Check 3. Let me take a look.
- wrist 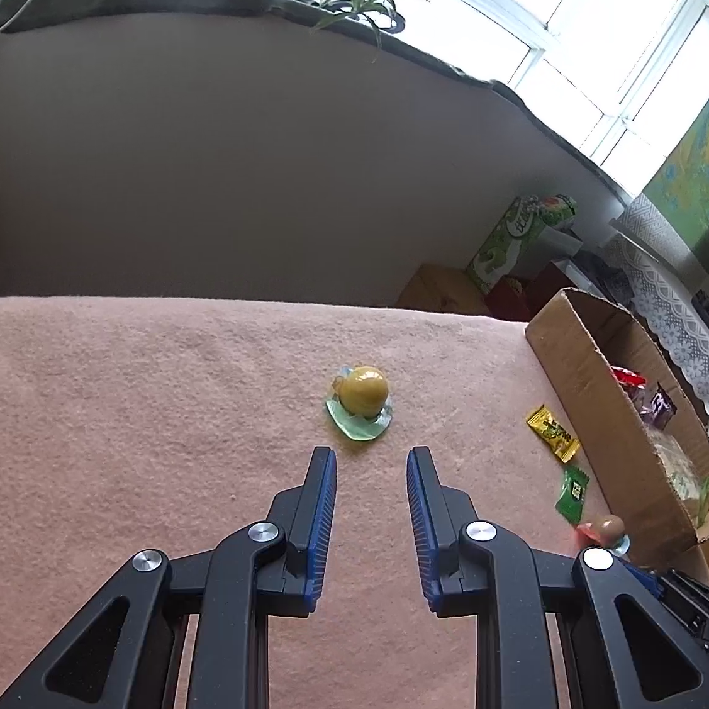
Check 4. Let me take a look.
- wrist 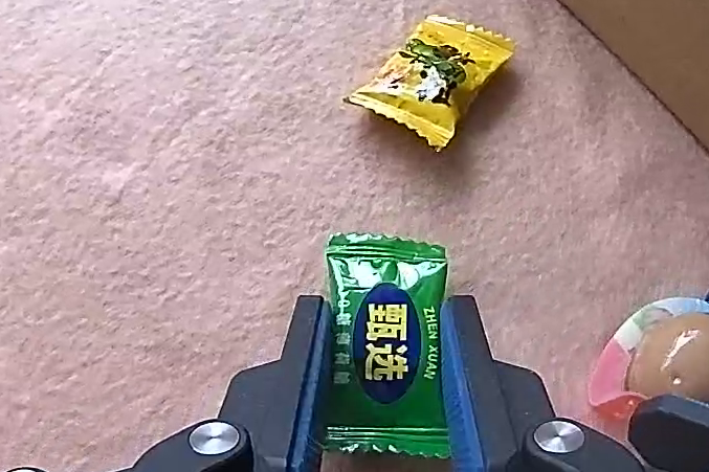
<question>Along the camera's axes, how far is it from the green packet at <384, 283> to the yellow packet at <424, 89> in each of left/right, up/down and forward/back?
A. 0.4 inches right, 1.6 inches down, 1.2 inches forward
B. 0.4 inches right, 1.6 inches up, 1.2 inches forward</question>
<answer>B</answer>
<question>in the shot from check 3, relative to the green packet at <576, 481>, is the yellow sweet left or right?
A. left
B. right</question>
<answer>A</answer>
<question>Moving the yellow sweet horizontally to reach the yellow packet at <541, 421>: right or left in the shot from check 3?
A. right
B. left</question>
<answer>A</answer>
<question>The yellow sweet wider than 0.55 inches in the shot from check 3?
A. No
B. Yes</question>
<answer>B</answer>
